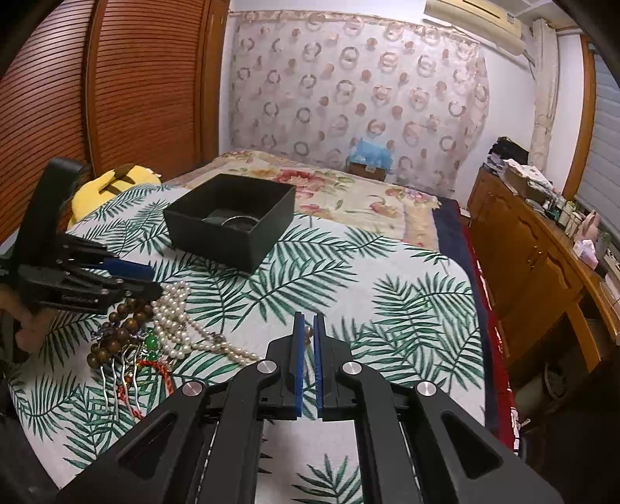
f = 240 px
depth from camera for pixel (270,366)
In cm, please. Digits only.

7.9

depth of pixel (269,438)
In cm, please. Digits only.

13.6

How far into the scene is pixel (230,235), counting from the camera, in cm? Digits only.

23.1

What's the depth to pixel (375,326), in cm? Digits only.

22.2

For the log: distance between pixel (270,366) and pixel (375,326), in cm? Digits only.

16.6

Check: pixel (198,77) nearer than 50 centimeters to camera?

no

